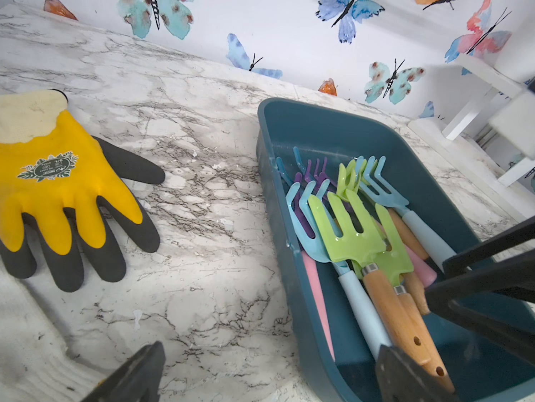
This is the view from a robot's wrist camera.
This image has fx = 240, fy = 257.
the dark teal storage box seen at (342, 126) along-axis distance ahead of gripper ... 13.5 inches
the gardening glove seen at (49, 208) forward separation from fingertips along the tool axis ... 4.7 inches
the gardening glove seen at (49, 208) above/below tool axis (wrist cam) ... 0.2 inches up
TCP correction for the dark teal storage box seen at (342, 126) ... 4.6 inches to the right, 1.5 inches up
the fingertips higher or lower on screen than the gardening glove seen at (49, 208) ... lower
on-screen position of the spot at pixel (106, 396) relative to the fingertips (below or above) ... below
